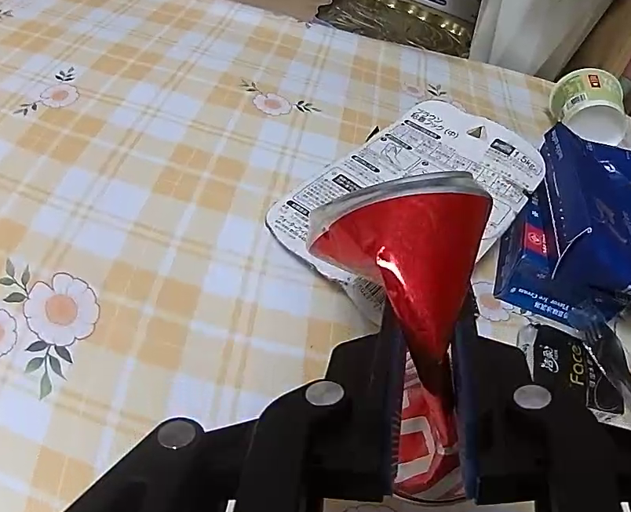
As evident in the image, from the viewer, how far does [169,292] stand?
0.239 meters

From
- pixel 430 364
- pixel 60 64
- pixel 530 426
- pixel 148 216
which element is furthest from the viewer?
pixel 60 64

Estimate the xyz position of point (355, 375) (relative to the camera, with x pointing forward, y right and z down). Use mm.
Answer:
(100, 8, 25)

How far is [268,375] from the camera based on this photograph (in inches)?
8.80

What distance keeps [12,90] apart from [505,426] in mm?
374

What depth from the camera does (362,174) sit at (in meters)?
0.287

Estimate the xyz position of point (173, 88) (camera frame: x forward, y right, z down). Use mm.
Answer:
(348, -114, -123)

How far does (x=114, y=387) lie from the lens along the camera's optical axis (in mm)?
199

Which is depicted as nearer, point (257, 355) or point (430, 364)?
point (430, 364)

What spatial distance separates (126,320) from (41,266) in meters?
0.056

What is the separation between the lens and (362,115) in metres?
0.387

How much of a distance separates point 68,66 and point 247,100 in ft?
0.510

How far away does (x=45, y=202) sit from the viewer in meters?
0.249

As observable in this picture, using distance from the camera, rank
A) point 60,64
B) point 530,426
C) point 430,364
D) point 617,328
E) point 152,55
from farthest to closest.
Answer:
point 152,55, point 60,64, point 617,328, point 430,364, point 530,426

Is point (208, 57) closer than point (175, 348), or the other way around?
point (175, 348)

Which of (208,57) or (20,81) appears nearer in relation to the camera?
(20,81)

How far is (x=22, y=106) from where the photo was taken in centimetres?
29.1

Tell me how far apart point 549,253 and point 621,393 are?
0.318 ft

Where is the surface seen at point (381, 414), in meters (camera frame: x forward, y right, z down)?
(0.087, 0.011, 0.030)

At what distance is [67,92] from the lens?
31.3 cm

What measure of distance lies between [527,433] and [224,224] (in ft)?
0.734

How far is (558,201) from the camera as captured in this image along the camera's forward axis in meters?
0.268

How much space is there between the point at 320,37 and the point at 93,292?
36.0 centimetres
